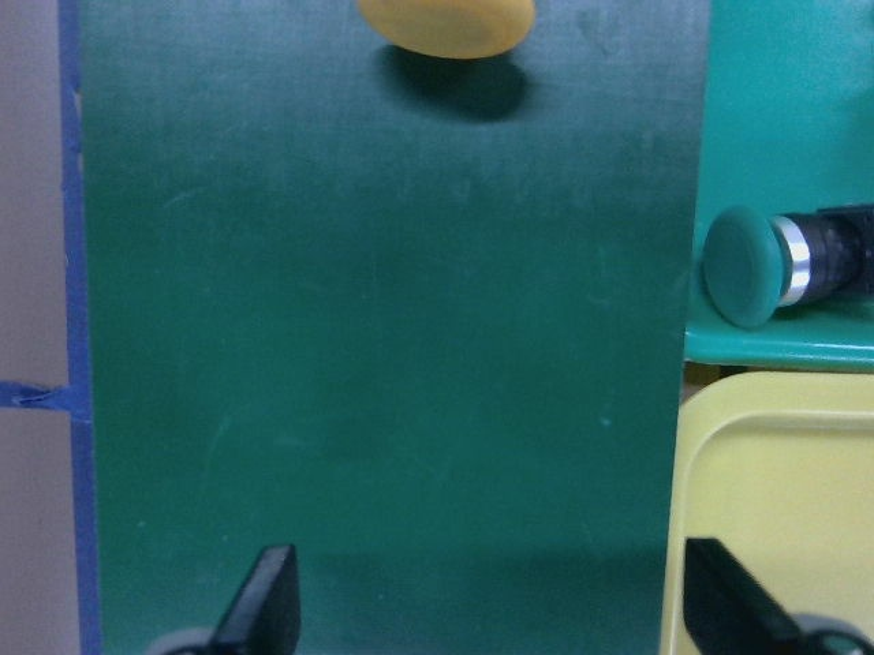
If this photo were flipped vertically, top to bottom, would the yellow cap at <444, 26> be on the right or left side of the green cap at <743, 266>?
left
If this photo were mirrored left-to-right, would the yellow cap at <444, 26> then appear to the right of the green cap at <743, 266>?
yes
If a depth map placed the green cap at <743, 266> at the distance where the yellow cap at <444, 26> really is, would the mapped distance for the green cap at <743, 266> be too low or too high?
too low
